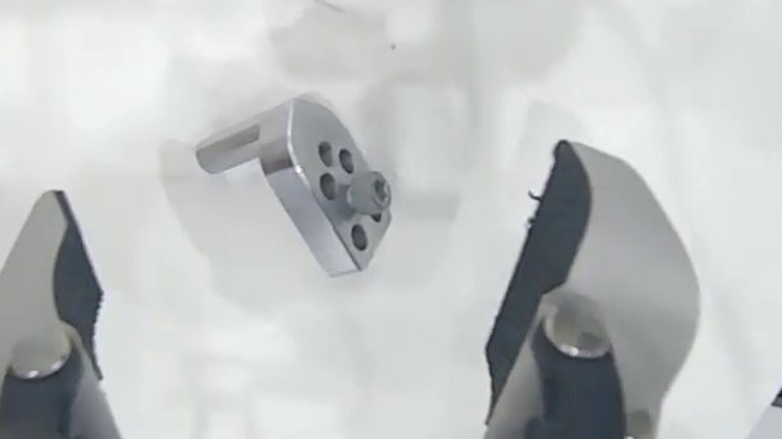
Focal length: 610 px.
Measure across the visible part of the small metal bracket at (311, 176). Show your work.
Physical size: about 4.4 cm
Edge pixels: (244, 121), (383, 235)
Apparent size = sqrt((383 - 244)^2 + (235 - 121)^2) = 180 px
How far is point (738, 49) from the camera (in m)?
0.130
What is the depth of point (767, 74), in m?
0.131
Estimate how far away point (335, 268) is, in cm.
14.4
